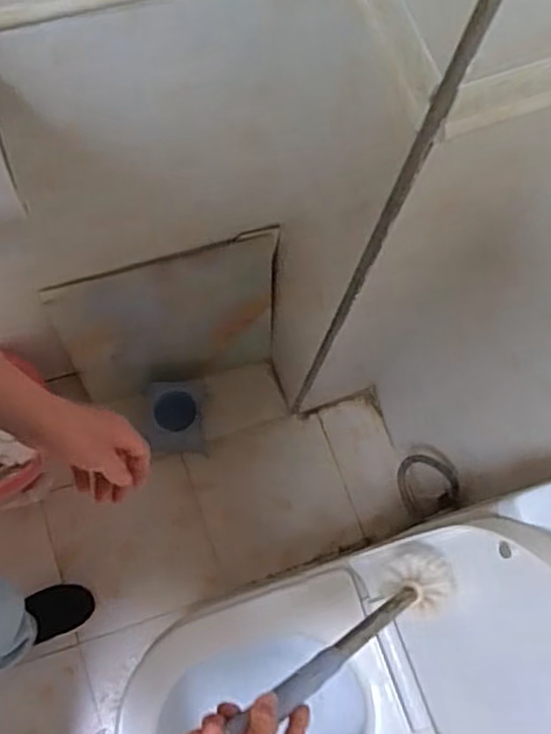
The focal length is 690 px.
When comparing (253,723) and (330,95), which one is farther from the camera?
(330,95)

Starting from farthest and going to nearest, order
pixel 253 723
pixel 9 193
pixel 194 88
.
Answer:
pixel 194 88 → pixel 9 193 → pixel 253 723

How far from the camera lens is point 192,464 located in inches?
56.39

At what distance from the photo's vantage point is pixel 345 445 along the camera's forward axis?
1.46m

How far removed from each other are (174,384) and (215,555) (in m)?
0.36

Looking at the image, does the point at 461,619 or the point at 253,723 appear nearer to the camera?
the point at 253,723

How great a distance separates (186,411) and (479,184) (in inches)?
28.30

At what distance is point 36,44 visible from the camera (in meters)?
0.69

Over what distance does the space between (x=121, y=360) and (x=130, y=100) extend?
59.0 cm

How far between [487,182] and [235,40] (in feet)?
1.09

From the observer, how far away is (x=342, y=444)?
1463 mm

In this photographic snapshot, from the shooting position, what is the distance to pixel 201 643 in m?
0.94

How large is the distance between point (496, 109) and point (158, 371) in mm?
894

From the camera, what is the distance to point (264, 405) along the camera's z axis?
147.8 centimetres

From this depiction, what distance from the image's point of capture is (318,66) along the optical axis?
0.84 metres

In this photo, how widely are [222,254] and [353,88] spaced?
0.37 m

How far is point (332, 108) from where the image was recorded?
2.963 feet

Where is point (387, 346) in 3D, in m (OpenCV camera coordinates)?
(0.172, -0.029, 1.116)

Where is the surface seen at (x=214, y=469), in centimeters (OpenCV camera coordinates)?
(-13.4, 22.0, 143.4)

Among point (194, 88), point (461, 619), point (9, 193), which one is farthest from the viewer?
point (461, 619)

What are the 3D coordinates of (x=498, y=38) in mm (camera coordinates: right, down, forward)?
(170, -251, 568)

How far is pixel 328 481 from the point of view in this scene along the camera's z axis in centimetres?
143.3
